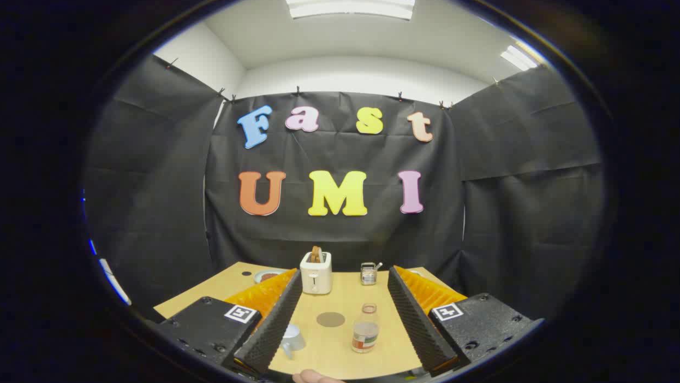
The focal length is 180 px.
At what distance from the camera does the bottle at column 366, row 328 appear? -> 26.9 cm
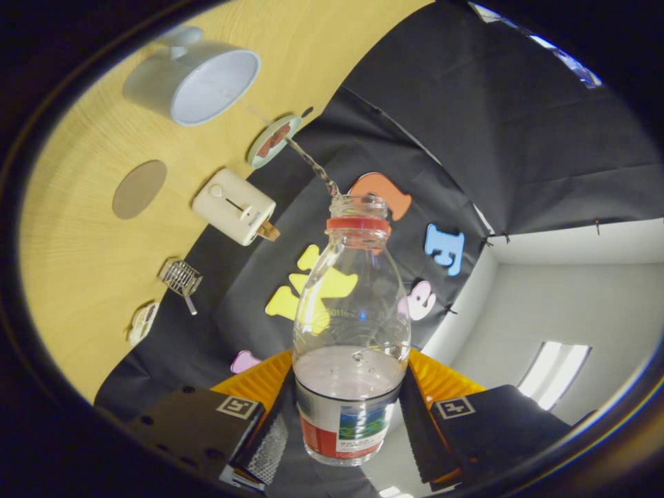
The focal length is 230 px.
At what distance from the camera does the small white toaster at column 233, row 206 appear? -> 41.1 cm
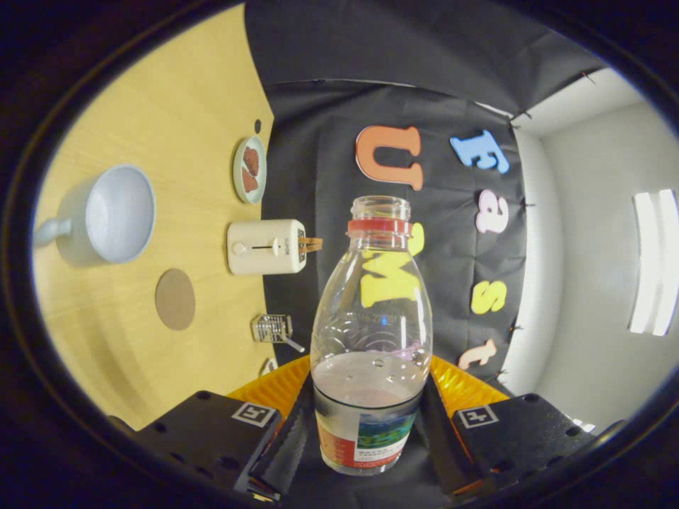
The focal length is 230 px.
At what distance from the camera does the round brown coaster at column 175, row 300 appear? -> 25.2 cm
